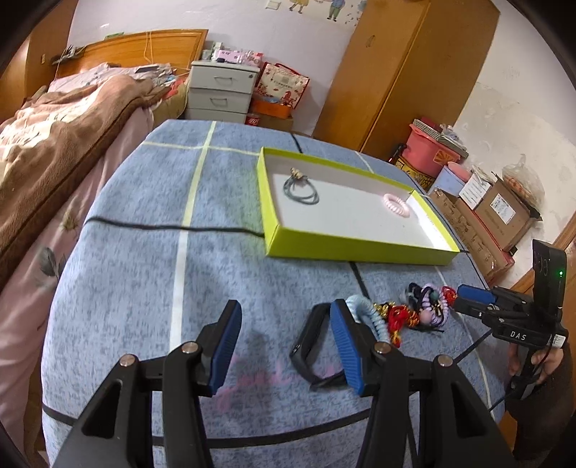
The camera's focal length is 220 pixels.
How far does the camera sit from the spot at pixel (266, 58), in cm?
119 cm

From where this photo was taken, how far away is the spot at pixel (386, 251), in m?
0.20 m

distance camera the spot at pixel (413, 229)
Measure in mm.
300 mm

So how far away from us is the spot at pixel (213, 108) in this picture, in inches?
42 in

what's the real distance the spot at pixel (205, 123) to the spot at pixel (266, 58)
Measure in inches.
57 in

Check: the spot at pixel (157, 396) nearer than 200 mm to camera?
yes

